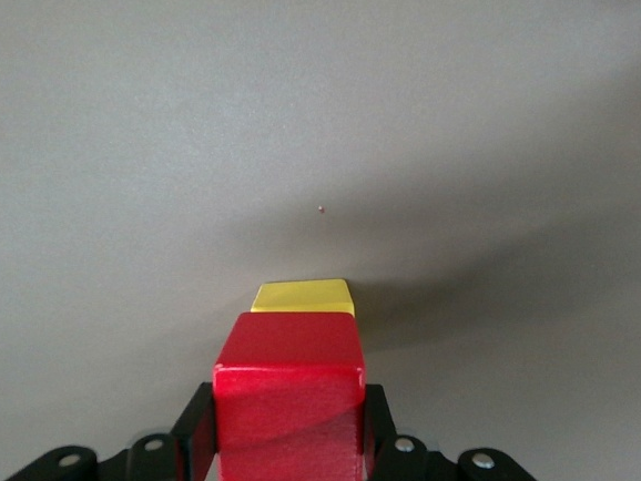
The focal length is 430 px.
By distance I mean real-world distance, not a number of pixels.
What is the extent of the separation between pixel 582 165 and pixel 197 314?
24.0 centimetres

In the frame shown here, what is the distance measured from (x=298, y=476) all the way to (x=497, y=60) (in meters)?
0.227

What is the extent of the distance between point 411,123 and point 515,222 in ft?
0.275

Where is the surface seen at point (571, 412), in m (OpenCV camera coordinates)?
(0.160, 0.110, 0.272)

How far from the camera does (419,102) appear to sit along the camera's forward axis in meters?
0.238

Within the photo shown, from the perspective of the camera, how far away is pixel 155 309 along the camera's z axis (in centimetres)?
25.2

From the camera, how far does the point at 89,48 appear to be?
228 mm

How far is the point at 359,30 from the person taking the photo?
231 millimetres

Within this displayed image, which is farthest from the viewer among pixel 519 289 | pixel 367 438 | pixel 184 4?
pixel 519 289

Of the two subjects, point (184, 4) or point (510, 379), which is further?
point (510, 379)

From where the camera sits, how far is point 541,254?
255 mm

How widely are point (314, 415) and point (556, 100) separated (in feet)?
0.704

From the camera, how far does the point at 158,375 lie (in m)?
0.258

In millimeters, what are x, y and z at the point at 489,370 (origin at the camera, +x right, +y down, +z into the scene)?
(105, 81, 266)

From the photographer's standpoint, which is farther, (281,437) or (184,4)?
(184,4)

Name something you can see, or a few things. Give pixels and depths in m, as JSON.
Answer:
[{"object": "yellow cube", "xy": [302, 295], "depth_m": 0.225}, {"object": "red block", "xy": [288, 399], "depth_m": 0.143}]

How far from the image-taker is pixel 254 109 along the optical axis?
0.236m

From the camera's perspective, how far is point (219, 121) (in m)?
0.236
